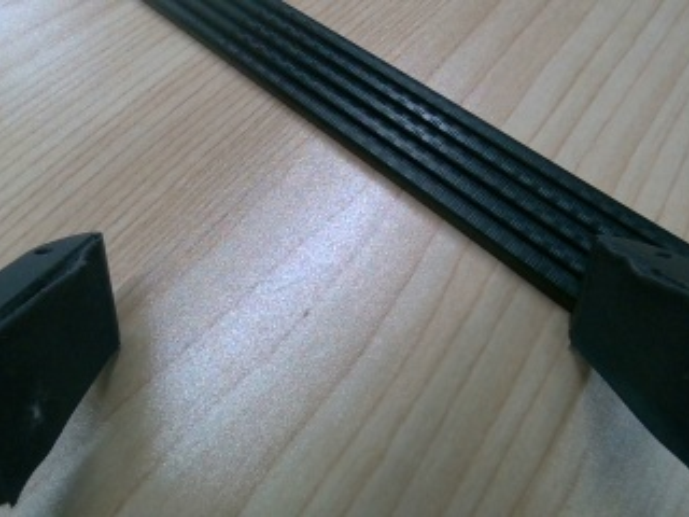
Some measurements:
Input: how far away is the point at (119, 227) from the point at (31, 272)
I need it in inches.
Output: 1.5 in
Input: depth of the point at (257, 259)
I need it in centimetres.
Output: 10.0 cm
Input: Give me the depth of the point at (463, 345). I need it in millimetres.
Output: 96 mm
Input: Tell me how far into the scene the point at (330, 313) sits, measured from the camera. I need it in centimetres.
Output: 9.6 cm
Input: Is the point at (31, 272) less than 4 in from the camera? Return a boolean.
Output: true
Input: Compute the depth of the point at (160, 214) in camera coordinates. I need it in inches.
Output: 4.0 in
